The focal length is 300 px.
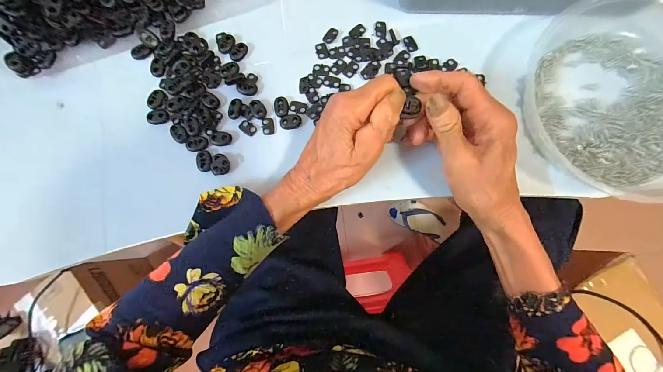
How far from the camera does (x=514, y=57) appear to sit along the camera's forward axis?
0.297 metres

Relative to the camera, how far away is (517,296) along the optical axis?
253 mm

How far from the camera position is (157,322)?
237 millimetres

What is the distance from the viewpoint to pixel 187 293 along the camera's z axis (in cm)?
24.2

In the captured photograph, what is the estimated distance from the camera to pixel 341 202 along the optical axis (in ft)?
0.943

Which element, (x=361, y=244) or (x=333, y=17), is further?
(x=361, y=244)

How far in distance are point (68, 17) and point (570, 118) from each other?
516 mm

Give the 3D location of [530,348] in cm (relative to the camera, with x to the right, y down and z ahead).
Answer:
(16.9, 13.8, 25.3)

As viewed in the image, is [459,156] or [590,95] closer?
[459,156]

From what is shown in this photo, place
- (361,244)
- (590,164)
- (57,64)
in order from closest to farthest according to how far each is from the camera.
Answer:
(590,164)
(57,64)
(361,244)

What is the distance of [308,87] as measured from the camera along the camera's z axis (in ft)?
1.029

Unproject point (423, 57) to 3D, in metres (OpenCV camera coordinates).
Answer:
(0.096, -0.134, 0.311)

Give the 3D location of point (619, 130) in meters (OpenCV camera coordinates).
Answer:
(0.270, -0.052, 0.279)

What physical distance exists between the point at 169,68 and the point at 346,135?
22.2cm

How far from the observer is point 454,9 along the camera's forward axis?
319mm

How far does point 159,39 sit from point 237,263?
25.4cm

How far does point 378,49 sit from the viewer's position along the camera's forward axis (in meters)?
0.317

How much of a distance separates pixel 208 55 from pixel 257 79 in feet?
0.199

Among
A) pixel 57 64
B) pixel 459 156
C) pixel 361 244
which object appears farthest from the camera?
pixel 361 244

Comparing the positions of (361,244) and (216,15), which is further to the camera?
(361,244)

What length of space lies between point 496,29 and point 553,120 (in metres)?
0.110

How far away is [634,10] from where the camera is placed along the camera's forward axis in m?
0.295

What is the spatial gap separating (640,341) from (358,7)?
66.8 centimetres
